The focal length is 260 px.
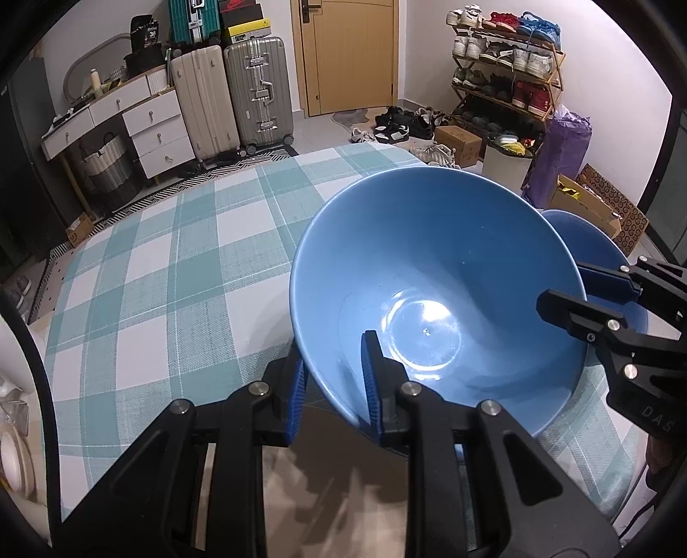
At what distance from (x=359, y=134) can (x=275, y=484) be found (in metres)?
2.10

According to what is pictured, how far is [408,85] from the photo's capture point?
2.50 m

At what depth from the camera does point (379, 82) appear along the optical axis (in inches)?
95.59

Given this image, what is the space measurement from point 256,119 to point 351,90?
135.6 centimetres

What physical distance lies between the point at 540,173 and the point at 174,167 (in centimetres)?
263.4

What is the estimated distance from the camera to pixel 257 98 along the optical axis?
59.94 inches

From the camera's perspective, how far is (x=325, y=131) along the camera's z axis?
2.08 metres

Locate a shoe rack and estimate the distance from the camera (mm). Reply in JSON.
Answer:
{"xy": [507, 73], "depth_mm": 1189}

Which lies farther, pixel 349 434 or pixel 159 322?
pixel 159 322

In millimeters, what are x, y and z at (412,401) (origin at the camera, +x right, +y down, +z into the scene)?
(23, 40, 69)

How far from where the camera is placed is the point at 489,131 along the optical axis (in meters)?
1.49

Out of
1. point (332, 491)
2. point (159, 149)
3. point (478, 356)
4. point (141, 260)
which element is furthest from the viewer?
point (159, 149)

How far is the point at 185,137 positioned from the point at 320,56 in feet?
5.08

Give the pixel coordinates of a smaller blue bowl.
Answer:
[597,245]

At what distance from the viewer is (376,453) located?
162 mm

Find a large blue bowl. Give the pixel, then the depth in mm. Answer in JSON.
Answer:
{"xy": [430, 275], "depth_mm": 219}

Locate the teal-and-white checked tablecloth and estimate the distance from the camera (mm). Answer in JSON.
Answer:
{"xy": [172, 258], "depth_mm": 334}

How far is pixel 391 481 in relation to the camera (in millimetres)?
147

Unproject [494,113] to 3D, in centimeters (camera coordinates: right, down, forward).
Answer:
(122.8, -118.6, 150.3)

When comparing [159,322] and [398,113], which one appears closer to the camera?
[159,322]

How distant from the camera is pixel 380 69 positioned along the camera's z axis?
7.553 feet
